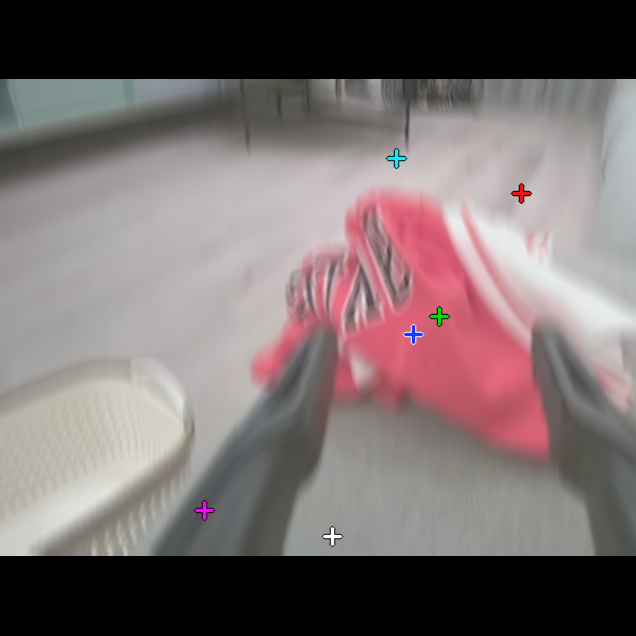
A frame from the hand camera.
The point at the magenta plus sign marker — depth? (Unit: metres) 0.071 m
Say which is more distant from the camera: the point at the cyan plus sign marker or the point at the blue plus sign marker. the point at the cyan plus sign marker
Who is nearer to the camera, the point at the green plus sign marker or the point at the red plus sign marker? the point at the green plus sign marker
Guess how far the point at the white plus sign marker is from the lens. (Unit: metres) 0.246 m
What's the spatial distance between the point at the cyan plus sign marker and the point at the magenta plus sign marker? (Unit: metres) 2.159 m
